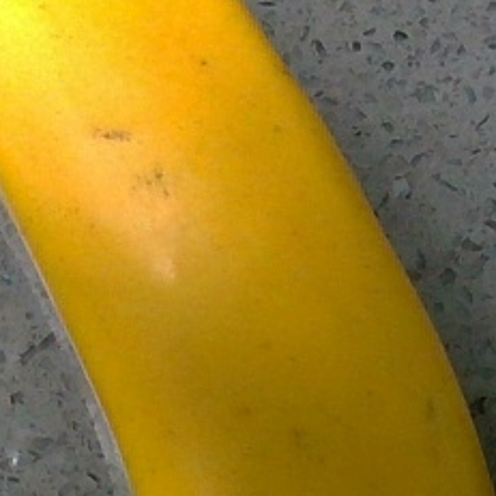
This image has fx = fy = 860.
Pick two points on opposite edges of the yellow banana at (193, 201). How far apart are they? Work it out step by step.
True span: about 3.3 cm
Opposite edges: (38, 267), (333, 143)
Apparent span = sqrt((333 - 38)^2 + (267 - 143)^2) = 320 px
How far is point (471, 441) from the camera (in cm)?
8.4
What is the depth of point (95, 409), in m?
0.112
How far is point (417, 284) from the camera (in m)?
0.121
